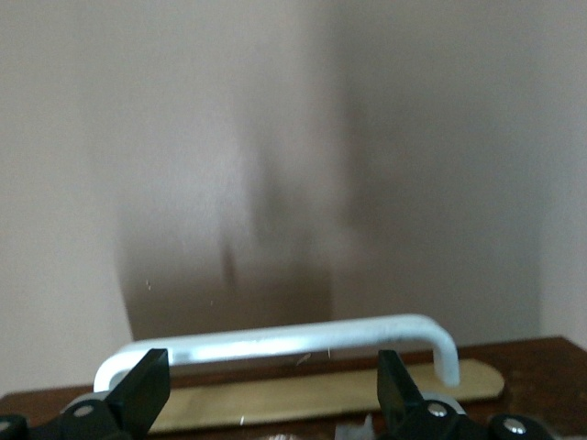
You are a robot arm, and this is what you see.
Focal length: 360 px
Is the white handle at 303,341 on the gripper's right or left side? Tell me briefly. Going by the photo, right.
